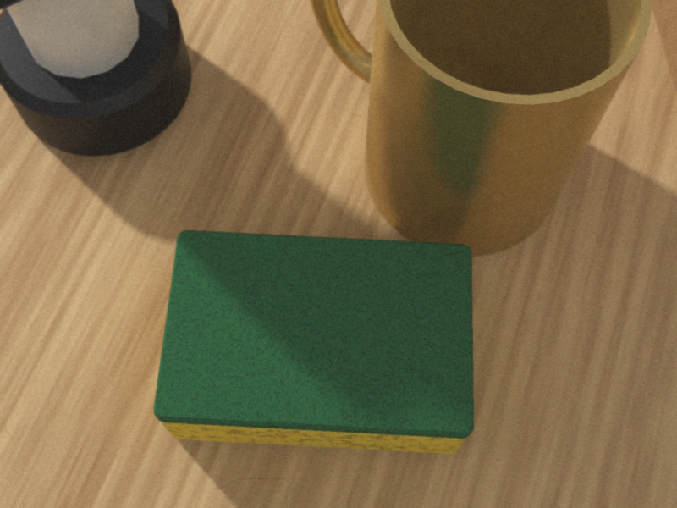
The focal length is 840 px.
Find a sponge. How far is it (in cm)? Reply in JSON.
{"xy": [318, 342], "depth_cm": 26.8}
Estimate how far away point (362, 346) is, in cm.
26.7
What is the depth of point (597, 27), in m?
0.27
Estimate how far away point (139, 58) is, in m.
0.31
